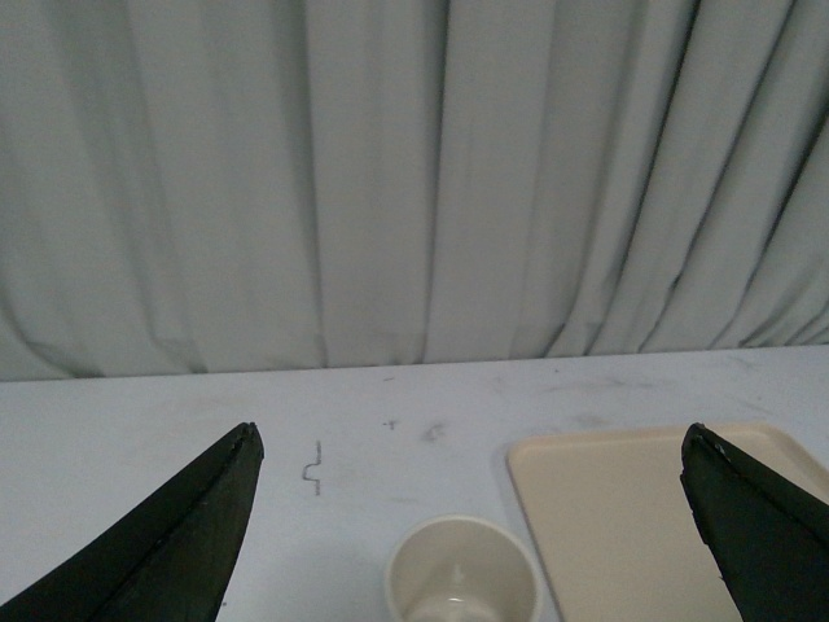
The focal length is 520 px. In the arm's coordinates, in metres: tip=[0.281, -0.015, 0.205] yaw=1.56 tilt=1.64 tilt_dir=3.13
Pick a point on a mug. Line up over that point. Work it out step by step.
Mug: pixel (463, 578)
Spot straight below the gripper: below the picture
Offset right in the picture ≈ 0.039 m
Offset up in the picture ≈ 0.168 m
Picture right, in the arm's axes = (cos(yaw), sin(yaw)) = (cos(1.56), sin(1.56)) = (0.011, 1.000)
Picture up, in the arm's axes = (-sin(yaw), cos(yaw)) = (-1.000, 0.011)
Move = offset right × picture right + offset up × picture up = 0.039 × (0.011, 1.000) + 0.168 × (-1.000, 0.011) = (-0.168, 0.041) m
Target = tip + move = (0.281, -0.015) + (-0.168, 0.041) = (0.113, 0.026) m
Distance to move = √((-0.168)² + 0.041²) = 0.173 m
Lined up before the move (within 0.02 m)? 0.173 ≥ 0.02, so no
